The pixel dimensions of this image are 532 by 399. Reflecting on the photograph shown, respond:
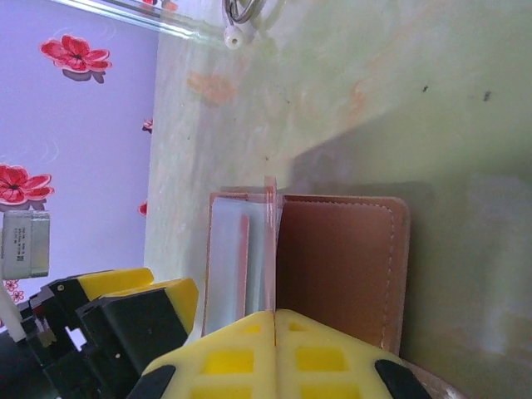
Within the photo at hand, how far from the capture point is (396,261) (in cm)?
8.4

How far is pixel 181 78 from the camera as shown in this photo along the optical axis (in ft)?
1.248

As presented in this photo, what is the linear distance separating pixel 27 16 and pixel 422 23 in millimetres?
766

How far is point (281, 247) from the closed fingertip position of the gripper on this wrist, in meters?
0.038

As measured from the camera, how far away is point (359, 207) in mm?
95

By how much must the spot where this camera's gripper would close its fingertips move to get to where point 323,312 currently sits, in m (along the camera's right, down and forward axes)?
(0.016, 0.000, 0.013)

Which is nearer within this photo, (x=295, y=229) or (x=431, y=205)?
(x=431, y=205)

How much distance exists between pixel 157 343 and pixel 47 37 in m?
0.672

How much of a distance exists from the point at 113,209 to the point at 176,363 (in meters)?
0.644

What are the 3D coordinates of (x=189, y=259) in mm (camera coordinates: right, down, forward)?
(-71, 54, 291)

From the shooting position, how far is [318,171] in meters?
0.125

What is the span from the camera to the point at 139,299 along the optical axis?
189mm

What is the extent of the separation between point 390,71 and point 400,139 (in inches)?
0.86

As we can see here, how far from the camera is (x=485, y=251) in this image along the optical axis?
0.068 meters

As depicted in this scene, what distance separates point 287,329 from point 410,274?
0.115 ft

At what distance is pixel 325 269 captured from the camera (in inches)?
4.16

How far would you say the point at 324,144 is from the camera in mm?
122

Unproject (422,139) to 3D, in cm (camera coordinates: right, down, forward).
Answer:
(4.0, -1.6, 8.4)

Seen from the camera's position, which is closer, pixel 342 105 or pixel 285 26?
pixel 342 105

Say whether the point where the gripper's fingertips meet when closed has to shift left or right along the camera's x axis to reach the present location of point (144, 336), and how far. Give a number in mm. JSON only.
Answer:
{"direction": "left", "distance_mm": 74}

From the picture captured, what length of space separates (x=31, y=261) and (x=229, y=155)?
137 millimetres

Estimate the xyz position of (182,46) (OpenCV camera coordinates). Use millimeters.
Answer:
(-105, -188, 395)

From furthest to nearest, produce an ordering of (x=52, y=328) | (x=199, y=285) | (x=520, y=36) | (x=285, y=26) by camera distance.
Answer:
(x=199, y=285)
(x=52, y=328)
(x=285, y=26)
(x=520, y=36)

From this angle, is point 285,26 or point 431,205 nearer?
point 431,205

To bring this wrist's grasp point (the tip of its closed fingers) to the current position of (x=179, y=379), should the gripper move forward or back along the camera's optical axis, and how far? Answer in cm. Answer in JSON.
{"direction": "back", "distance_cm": 3.3}

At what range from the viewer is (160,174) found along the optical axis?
0.473 meters

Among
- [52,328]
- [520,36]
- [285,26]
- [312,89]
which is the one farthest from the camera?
[52,328]
